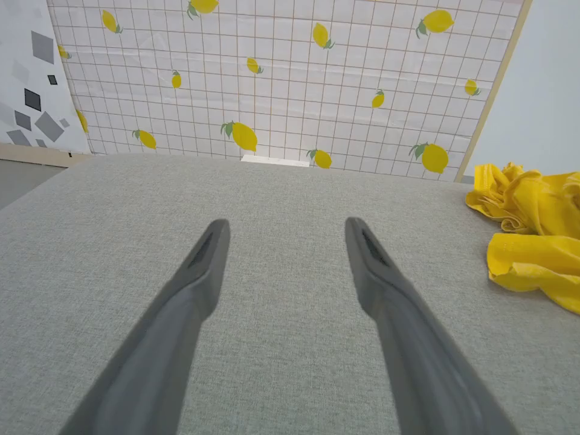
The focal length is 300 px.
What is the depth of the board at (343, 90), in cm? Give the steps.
Real size ~ 123.9 cm
Endpoints: (70, 90), (497, 90)
Apparent size = 497 - 70 = 427 px
Distance from the camera = focal length * real size / apparent size = 300 * 123.9 / 427 = 87.0 cm
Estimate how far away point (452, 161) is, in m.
0.866
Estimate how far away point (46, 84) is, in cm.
91.4
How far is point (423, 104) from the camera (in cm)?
79.5
